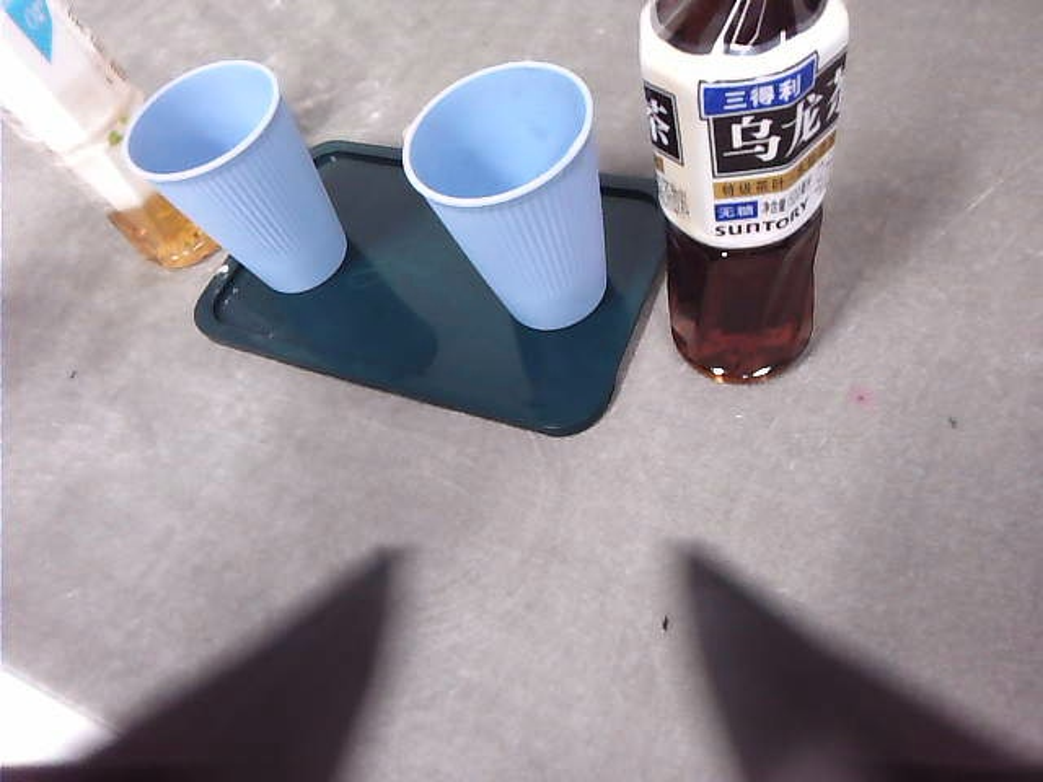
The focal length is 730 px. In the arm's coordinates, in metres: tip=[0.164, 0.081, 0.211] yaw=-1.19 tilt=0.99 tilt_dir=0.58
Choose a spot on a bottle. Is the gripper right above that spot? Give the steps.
Bottle: pixel (743, 74)
Spot straight below the gripper: (681, 746)
Gap right in the picture ≈ 0.054 m
Gap up in the picture ≈ 0.145 m
Picture right, in the arm's axes = (cos(yaw), sin(yaw)) = (cos(-1.19), sin(-1.19)) = (0.372, -0.928)
Picture up, in the arm's axes = (-sin(yaw), cos(yaw)) = (0.928, 0.372)
Move = gap right * picture right + gap up * picture up = 0.054 * (0.372, -0.928) + 0.145 * (0.928, 0.372) = (0.155, 0.004) m
Target = tip + move = (0.164, 0.081) + (0.155, 0.004) = (0.319, 0.085) m
Distance to move = sqrt(0.155^2 + 0.004^2) = 0.155 m
Lined up (within 0.02 m)? 0.155 >= 0.02, so no
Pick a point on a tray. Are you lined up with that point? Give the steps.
Tray: pixel (408, 321)
Spot straight below the gripper: (681, 746)
Gap right in the picture ≈ -0.126 m
Gap up in the picture ≈ 0.215 m
Picture right, in the arm's axes = (cos(yaw), sin(yaw)) = (cos(-1.19), sin(-1.19)) = (0.372, -0.928)
Picture up, in the arm's axes = (-sin(yaw), cos(yaw)) = (0.928, 0.372)
Move = gap right * picture right + gap up * picture up = -0.126 * (0.372, -0.928) + 0.215 * (0.928, 0.372) = (0.153, 0.197) m
Target = tip + move = (0.164, 0.081) + (0.153, 0.197) = (0.317, 0.278) m
Distance to move = sqrt(0.153^2 + 0.197^2) = 0.249 m
Lined up (within 0.02 m)? 0.249 >= 0.02, so no
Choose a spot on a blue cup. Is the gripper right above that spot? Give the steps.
Blue cup: pixel (215, 139)
Spot straight below the gripper: (681, 746)
Gap right in the picture ≈ -0.210 m
Gap up in the picture ≈ 0.294 m
Picture right, in the arm's axes = (cos(yaw), sin(yaw)) = (cos(-1.19), sin(-1.19)) = (0.372, -0.928)
Picture up, in the arm's axes = (-sin(yaw), cos(yaw)) = (0.928, 0.372)
Move = gap right * picture right + gap up * picture up = -0.210 * (0.372, -0.928) + 0.294 * (0.928, 0.372) = (0.195, 0.304) m
Target = tip + move = (0.164, 0.081) + (0.195, 0.304) = (0.359, 0.385) m
Distance to move = sqrt(0.195^2 + 0.304^2) = 0.361 m
Lined up (within 0.02 m)? 0.361 >= 0.02, so no
